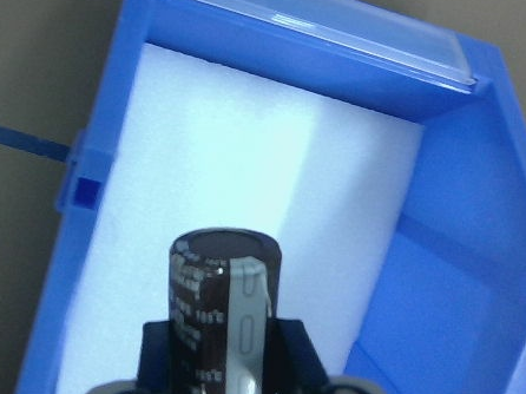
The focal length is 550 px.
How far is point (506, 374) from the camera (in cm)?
25.0
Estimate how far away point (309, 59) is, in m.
0.288
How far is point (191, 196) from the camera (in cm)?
32.9
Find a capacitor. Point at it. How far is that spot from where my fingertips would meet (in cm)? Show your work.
Where the fingertips would meet: at (223, 353), depth ≈ 16.0 cm
Capacitor: at (222, 269), depth ≈ 13.2 cm
Forward = object depth - fingertip depth = 13.2 - 16.0 = -2.8 cm
Right of the fingertips ≈ -0.2 cm
Down from the fingertips ≈ -3.1 cm
Distance = sqrt(forward^2 + right^2 + down^2) = sqrt((-2.8)^2 + (-0.2)^2 + (-3.1)^2) = 4.2 cm
